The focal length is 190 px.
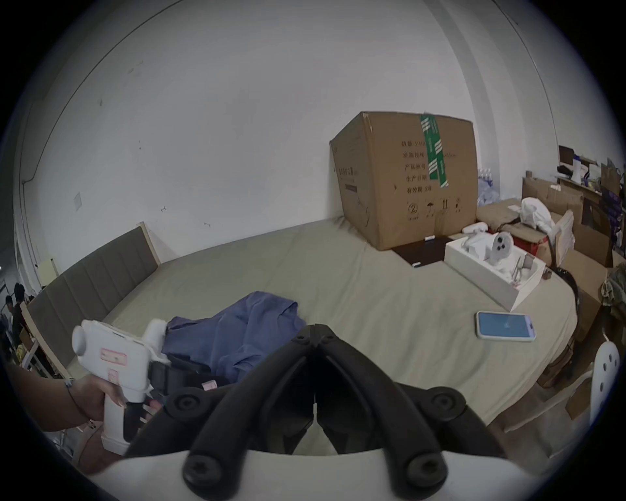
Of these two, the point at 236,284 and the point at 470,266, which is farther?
the point at 236,284

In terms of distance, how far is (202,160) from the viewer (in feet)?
3.243

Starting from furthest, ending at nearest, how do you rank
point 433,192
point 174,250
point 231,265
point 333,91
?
point 174,250 > point 333,91 > point 231,265 > point 433,192

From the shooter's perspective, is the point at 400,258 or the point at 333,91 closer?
the point at 400,258

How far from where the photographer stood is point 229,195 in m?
1.104

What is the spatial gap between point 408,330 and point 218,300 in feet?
1.852

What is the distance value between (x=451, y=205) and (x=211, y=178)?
4.395 ft

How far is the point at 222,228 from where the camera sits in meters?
1.178

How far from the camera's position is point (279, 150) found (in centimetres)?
103.2

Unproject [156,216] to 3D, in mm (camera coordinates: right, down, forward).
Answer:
(-1195, -264, 1074)

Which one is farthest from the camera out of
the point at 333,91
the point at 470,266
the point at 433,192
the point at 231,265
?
the point at 333,91

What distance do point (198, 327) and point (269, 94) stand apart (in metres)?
1.278

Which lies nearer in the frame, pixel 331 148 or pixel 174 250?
pixel 331 148

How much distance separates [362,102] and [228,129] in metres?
0.887

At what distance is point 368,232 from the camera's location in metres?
0.755

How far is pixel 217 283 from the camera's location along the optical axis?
0.675 m

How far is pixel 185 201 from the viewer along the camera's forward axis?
1.070 meters

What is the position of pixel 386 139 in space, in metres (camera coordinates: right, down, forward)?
(0.242, -0.366, 0.505)

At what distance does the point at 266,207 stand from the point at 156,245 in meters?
0.996

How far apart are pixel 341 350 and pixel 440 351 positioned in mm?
313

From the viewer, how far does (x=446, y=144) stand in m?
0.506

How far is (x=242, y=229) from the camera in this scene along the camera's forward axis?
3.930ft

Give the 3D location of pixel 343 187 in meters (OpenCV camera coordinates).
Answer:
(0.177, -0.367, 1.027)
